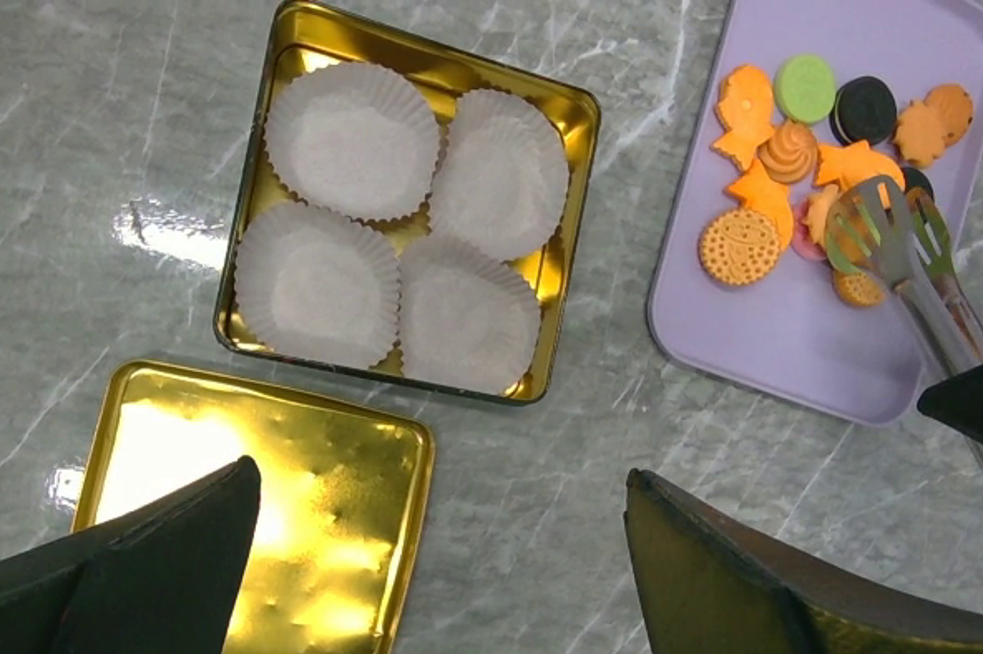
Operator: To get the gold lid at pixel x=322, y=556 out of the picture by the shortest sideways route, do I slide it right or left?
Robot: left
Operator: To slide the tong heads at pixel x=884, y=233 away from the gold lid at pixel x=322, y=556, which way do I push it, right or left, from the camera's view?
Robot: right
Operator: If a level laser beam moves upward across the image from its bottom, which of the gold lid at pixel x=322, y=556 or the tong heads at pixel x=884, y=233 does it cross first?
Robot: the gold lid
